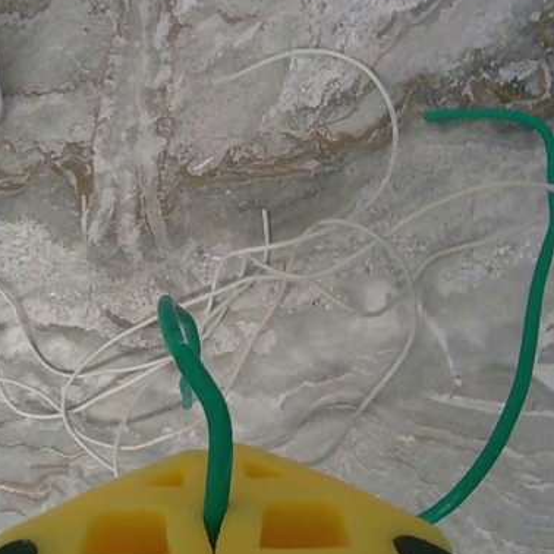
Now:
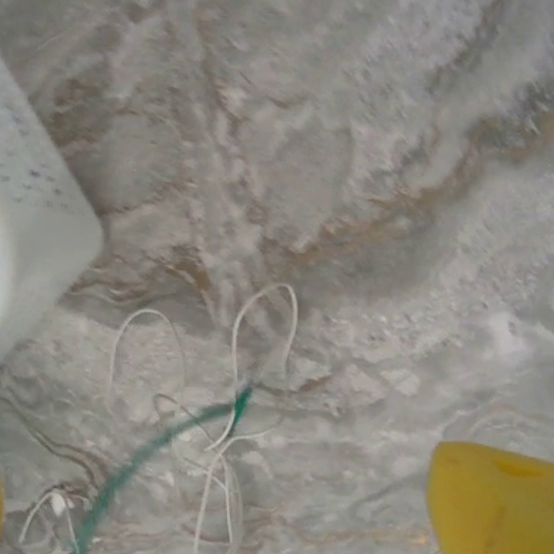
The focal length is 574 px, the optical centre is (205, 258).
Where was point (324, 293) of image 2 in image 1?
[206, 224]
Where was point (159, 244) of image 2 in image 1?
[54, 137]
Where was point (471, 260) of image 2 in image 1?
[367, 217]
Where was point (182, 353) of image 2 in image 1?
[36, 261]
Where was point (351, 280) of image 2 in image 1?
[238, 215]
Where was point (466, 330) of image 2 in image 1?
[340, 293]
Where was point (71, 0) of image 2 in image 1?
out of view
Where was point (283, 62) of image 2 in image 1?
out of view
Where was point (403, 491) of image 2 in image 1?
hidden
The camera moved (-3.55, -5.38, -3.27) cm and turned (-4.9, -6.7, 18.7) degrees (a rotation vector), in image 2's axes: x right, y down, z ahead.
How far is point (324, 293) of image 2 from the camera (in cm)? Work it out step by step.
Match in image 1: (206, 224)
Lens distortion: small
Without the rotation = (206, 224) rotated by (4.9, 6.7, -18.7) degrees = (253, 165)
Shift in y = 165 - 293 = -128 px
Pixels from centre = 165 - 258 = -93 px
Depth = (focal length * move down - pixels from centre * move ahead) / shift = (574 * (-5.38) - (-93) * (-3.27)) / (-128) = (-3088.12 - 304.11) / (-128) = -3392.23 / (-128) = 26.5 cm
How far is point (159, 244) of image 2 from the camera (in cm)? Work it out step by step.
Match in image 1: (54, 137)
Lens distortion: small
Without the rotation = (54, 137) rotated by (4.9, 6.7, -18.7) degrees = (83, 134)
Shift in y = 134 - 244 = -110 px
Pixels from centre = 134 - 258 = -124 px
Depth = (focal length * move down - pixels from centre * move ahead) / shift = (574 * (-5.38) - (-124) * (-3.27)) / (-110) = (-3088.12 - 405.48) / (-110) = -3493.6 / (-110) = 31.8 cm
